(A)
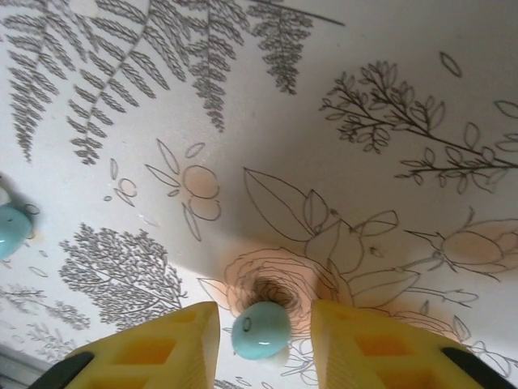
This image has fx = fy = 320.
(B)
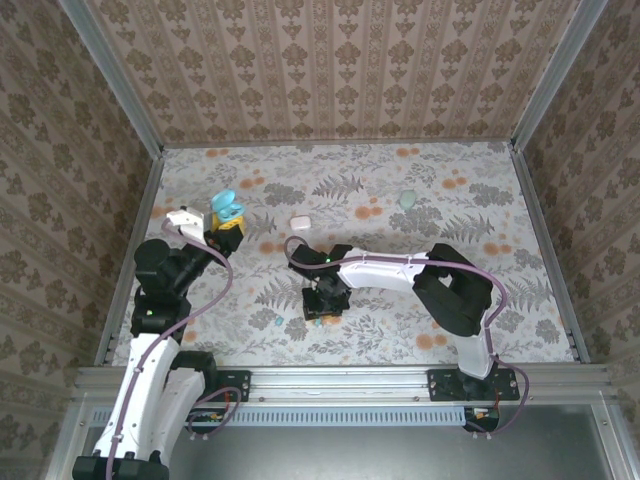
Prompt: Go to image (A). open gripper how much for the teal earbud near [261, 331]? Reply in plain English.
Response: I'd estimate 0.018 m.

